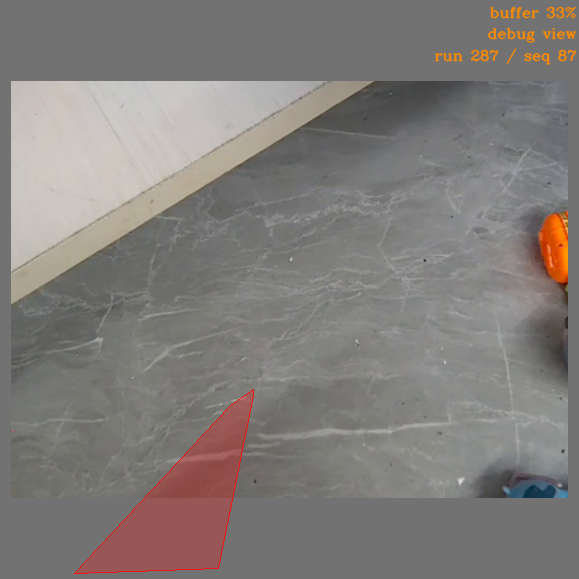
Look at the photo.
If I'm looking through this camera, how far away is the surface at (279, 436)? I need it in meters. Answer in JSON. {"value_m": 0.230}
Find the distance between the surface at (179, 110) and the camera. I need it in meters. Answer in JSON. {"value_m": 0.221}
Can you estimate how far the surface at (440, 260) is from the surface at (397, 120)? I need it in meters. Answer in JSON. {"value_m": 0.085}
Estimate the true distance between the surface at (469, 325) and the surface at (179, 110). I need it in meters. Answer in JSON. {"value_m": 0.160}
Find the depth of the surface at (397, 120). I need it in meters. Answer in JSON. {"value_m": 0.283}
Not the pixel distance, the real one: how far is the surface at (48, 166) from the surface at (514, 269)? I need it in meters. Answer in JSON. {"value_m": 0.216}
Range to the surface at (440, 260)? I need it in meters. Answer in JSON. {"value_m": 0.249}
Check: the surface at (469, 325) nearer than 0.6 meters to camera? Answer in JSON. {"value": true}
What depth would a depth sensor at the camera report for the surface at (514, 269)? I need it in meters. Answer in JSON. {"value_m": 0.243}
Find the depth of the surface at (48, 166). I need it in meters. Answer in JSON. {"value_m": 0.218}
